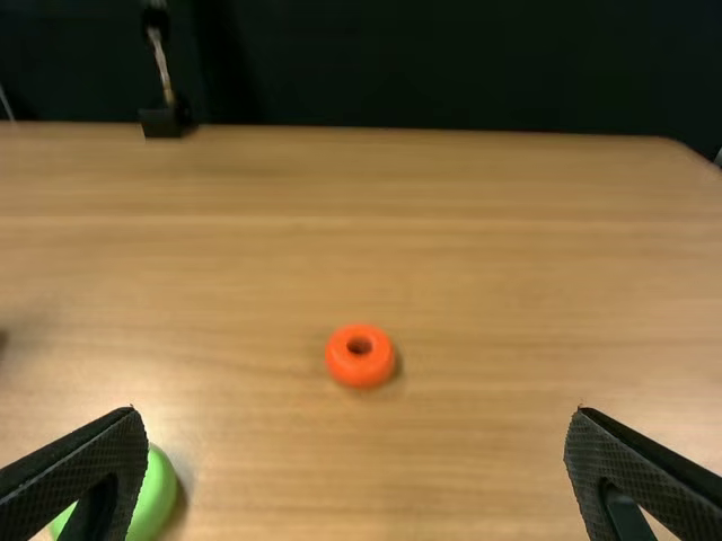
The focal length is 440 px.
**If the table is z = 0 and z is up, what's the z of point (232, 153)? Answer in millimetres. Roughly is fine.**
Its height is 0 mm.

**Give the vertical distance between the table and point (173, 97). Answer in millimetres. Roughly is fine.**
Its height is 37 mm.

